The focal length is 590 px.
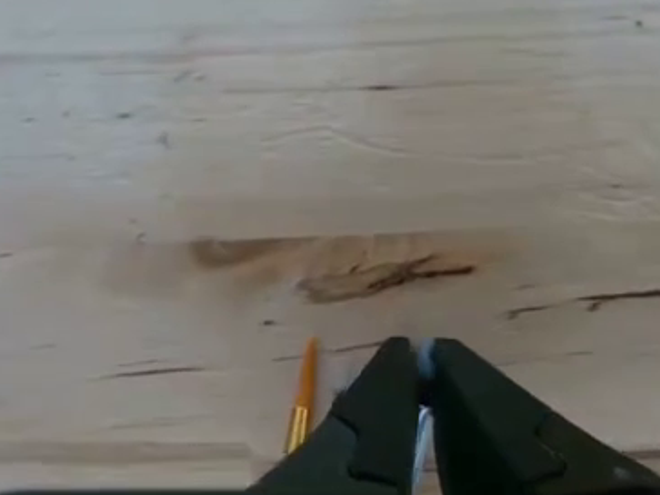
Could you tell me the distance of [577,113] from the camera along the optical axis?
8.7 centimetres

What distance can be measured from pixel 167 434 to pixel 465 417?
0.235ft

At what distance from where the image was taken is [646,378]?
0.100 m

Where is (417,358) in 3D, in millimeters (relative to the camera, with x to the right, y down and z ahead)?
(14, 18, 94)

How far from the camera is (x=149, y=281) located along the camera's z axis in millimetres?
110

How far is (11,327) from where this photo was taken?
119 mm

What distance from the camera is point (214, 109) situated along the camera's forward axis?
0.317ft

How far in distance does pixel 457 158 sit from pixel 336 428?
0.155 feet

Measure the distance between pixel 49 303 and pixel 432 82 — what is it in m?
0.082

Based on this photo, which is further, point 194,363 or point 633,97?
point 194,363

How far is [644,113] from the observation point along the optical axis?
8.5cm

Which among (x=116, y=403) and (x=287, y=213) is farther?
(x=116, y=403)

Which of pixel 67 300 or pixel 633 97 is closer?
pixel 633 97

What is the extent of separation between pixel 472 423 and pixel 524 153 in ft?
0.142

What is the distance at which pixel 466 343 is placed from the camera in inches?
4.09

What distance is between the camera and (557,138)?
0.292 feet

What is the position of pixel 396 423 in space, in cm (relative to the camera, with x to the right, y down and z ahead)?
(0.8, 2.1, 7.0)

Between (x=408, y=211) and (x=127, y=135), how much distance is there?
0.049 m

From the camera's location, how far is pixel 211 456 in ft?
0.401

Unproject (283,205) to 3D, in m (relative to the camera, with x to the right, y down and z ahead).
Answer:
(-0.008, -0.007, 0.100)
